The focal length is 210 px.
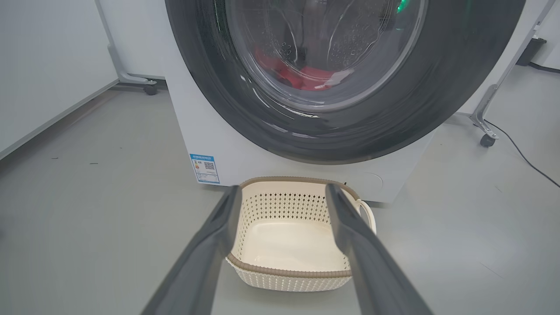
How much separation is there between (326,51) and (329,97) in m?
0.084

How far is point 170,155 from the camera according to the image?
743mm

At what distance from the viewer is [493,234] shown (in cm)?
55.1

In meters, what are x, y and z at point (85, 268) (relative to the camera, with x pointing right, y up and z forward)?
(-0.429, -0.225, 0.450)

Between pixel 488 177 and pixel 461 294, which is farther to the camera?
pixel 488 177

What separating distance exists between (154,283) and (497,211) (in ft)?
3.077

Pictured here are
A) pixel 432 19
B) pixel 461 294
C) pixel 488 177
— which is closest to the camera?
pixel 432 19

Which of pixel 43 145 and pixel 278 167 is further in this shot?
pixel 43 145

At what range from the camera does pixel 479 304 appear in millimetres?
424

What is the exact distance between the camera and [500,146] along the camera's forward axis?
0.875 metres

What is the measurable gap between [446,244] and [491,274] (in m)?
0.107

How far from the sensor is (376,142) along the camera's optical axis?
14.73 inches

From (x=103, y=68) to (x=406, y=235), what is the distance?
1320 millimetres

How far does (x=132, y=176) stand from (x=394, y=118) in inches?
29.04

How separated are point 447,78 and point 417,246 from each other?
410mm

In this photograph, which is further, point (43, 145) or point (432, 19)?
point (43, 145)

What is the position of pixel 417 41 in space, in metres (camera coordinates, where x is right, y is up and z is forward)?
(0.211, 0.193, 0.320)

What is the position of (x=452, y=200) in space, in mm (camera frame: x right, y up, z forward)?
(527, -102, 640)

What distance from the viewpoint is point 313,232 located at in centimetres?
54.0

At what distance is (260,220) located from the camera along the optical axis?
0.542 metres

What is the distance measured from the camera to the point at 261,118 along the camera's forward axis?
40.2 centimetres

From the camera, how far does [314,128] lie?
1.307 ft

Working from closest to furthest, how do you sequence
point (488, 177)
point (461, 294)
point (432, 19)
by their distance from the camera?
point (432, 19), point (461, 294), point (488, 177)
